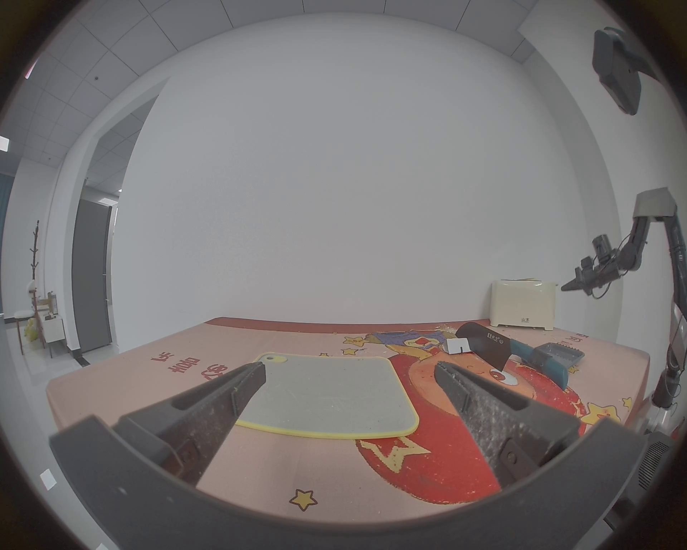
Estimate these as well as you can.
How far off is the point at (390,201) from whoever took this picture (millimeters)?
621 mm
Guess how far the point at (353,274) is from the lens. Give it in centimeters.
61.9 cm
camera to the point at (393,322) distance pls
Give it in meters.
0.620 m
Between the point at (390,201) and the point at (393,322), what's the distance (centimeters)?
42.3 cm
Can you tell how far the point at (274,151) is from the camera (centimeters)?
60.8 cm
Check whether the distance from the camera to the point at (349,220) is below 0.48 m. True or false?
false
